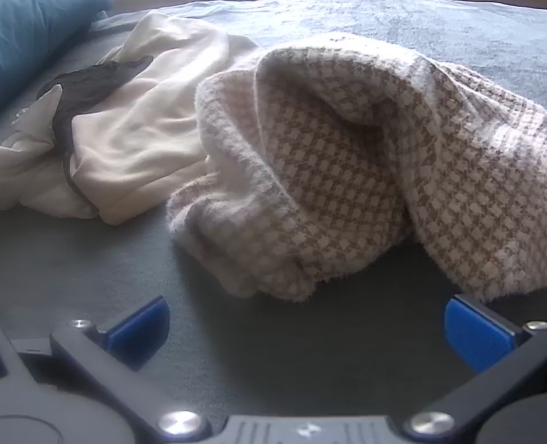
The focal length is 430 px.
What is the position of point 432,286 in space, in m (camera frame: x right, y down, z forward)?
(0.140, 0.059, 0.359)

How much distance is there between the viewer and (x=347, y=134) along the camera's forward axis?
14.33 inches

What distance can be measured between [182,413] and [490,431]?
0.055 metres

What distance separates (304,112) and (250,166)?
67mm

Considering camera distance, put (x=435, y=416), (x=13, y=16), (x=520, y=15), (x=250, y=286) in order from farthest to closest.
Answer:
1. (x=520, y=15)
2. (x=13, y=16)
3. (x=250, y=286)
4. (x=435, y=416)

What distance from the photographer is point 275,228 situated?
337 mm

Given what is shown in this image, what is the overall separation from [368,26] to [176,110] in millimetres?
489

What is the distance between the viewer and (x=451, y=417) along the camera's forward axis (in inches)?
2.61

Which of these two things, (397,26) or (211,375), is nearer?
(211,375)

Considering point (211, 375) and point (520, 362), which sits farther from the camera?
point (211, 375)

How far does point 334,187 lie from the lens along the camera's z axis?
0.363m

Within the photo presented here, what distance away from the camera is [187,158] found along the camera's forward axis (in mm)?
471

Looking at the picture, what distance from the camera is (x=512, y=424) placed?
0.061 meters

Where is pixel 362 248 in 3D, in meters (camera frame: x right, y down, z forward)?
(0.074, 0.022, 0.356)

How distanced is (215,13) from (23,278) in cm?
77.0

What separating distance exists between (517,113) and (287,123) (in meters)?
0.272

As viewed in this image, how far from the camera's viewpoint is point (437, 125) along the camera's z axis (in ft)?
1.038

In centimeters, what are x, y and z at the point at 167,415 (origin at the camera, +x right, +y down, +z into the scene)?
(-2.0, 3.6, 7.2)

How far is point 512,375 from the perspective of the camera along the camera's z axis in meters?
0.075

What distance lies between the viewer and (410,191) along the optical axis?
35.4 cm

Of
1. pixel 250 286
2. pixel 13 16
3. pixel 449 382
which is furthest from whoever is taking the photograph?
pixel 13 16

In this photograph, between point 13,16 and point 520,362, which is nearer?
point 520,362

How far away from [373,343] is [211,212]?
0.560ft
